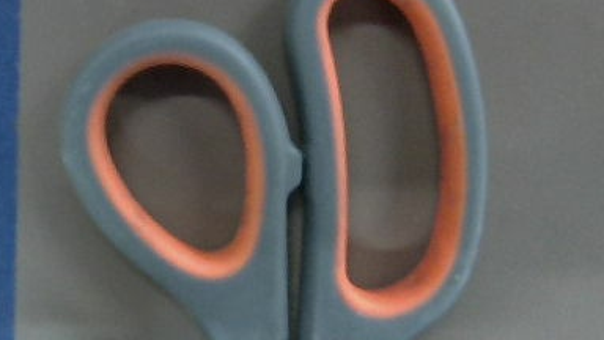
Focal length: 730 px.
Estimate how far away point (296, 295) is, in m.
0.147
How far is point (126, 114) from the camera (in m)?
0.141
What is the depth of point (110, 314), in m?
0.148
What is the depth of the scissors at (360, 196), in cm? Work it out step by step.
True size: about 6.9 cm
Edge pixels: (175, 297), (483, 130)
Apparent size = sqrt((483 - 175)^2 + (297 - 130)^2) = 350 px
Distance from the camera = focal length * true size / apparent size = 730 * 6.9 / 350 = 14.4 cm
